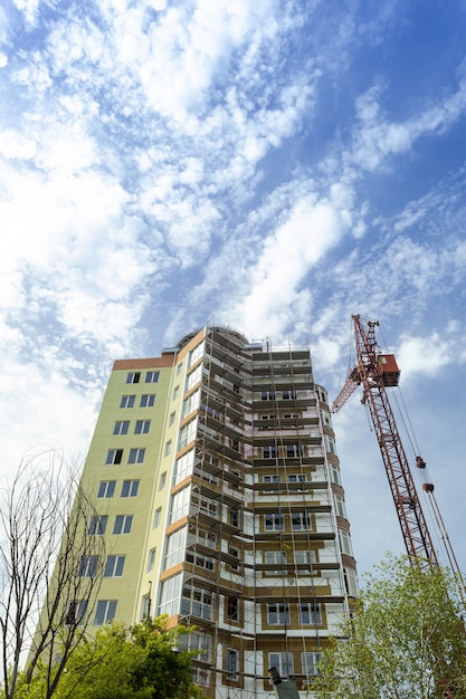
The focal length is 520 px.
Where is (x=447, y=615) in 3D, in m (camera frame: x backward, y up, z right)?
(-21.78, -11.09, 8.93)

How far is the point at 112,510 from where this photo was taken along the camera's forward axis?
3559 cm

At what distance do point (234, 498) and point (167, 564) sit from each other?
20.6 feet

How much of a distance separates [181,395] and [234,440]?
5371mm

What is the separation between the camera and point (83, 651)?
18.4 metres

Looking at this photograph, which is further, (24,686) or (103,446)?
(103,446)

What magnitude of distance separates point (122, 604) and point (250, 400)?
1862 cm

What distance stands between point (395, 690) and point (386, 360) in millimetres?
44687

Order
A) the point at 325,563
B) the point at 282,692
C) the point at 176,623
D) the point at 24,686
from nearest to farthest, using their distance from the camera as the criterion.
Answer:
the point at 282,692 → the point at 24,686 → the point at 176,623 → the point at 325,563

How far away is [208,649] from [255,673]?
9.80 ft

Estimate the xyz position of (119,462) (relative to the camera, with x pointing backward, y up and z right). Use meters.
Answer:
(-38.50, -8.35, -8.39)

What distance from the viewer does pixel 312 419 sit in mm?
40938

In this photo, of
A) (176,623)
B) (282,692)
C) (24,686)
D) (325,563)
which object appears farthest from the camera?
(325,563)

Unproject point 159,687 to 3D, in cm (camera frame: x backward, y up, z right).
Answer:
(-1989, -1285, -280)

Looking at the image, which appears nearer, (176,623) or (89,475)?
(176,623)

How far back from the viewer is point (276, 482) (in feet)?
125

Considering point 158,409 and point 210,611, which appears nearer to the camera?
point 210,611

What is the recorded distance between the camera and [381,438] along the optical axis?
58.0m

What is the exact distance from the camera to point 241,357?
45844 mm

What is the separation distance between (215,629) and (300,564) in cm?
663

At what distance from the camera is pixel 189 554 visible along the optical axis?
31328mm

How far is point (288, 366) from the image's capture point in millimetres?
45312

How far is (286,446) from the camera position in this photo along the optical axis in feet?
134
